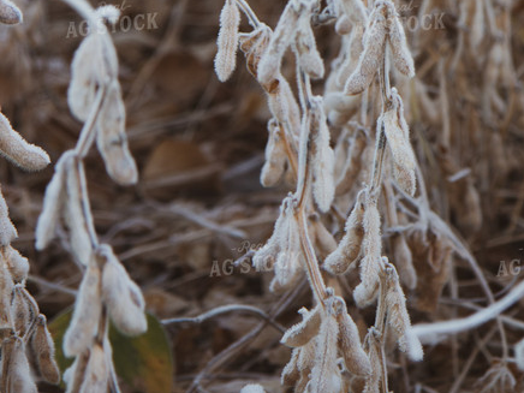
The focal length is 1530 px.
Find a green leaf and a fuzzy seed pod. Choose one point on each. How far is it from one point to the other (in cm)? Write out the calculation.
Green leaf: pixel (130, 355), depth ≈ 84.2 cm
Fuzzy seed pod: pixel (321, 156), depth ≈ 68.9 cm
Offset in the image plane ≈ 16.0 cm
Depth offset = 84.2 - 68.9 = 15.3 cm
Distance = sqrt(offset in the image plane^2 + depth offset^2) = sqrt(16.0^2 + 15.3^2) = 22.1 cm
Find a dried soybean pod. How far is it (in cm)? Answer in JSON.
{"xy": [400, 144], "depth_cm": 69.2}
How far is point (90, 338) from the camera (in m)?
0.646
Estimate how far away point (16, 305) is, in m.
0.715
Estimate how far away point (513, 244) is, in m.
0.985
